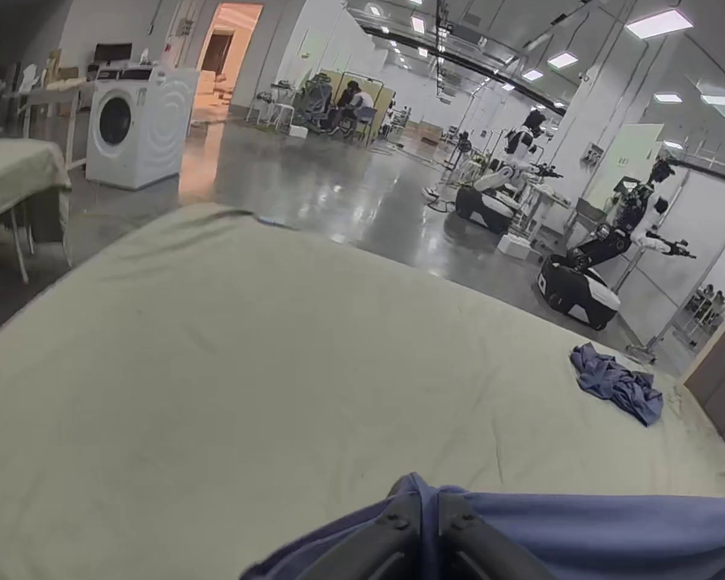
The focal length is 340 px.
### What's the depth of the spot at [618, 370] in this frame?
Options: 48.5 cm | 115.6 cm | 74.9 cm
74.9 cm

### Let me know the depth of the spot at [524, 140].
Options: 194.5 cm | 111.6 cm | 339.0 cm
339.0 cm

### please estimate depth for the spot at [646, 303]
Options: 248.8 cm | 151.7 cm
248.8 cm

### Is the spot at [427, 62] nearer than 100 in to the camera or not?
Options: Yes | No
No

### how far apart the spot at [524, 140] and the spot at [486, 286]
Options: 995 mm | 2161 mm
2161 mm

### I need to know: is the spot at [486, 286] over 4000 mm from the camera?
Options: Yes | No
No

